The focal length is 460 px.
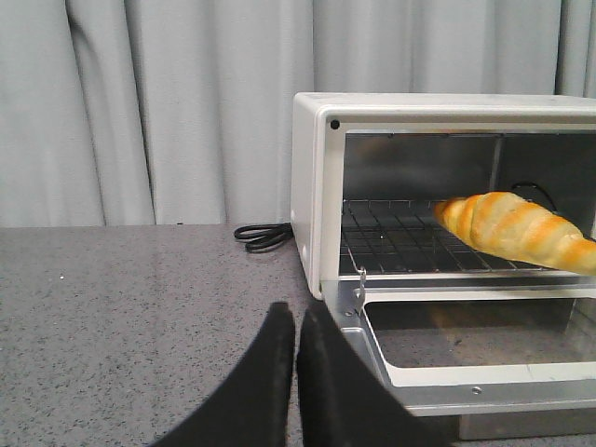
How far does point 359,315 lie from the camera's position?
380 millimetres

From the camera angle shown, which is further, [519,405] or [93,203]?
[93,203]

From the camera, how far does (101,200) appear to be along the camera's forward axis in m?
0.69

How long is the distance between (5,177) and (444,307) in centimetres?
61.8

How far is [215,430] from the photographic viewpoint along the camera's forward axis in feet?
0.20

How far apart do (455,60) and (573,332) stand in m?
0.41

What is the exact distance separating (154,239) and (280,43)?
323mm

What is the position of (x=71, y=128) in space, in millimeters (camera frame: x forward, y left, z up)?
(641, 315, 106)

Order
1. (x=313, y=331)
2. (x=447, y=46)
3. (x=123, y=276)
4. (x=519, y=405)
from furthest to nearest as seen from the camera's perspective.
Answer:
(x=447, y=46), (x=123, y=276), (x=519, y=405), (x=313, y=331)

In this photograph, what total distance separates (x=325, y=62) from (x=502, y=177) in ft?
0.98

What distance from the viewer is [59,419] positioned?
0.32 m

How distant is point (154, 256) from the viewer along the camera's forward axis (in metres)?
0.58

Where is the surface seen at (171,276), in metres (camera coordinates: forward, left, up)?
(0.530, 0.146, -0.082)

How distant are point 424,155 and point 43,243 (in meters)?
0.52

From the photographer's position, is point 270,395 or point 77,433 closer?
point 270,395

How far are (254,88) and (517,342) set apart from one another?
46.6 cm

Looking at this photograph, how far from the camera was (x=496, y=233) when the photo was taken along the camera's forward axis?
1.310 ft

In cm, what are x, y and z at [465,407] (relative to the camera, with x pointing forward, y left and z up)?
(28.6, -10.3, -12.5)

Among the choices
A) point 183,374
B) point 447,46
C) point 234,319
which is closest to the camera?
point 183,374

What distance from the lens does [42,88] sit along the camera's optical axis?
2.055 feet

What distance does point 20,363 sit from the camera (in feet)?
1.23

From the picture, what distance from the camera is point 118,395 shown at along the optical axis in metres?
0.34

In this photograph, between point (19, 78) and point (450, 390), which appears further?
point (19, 78)
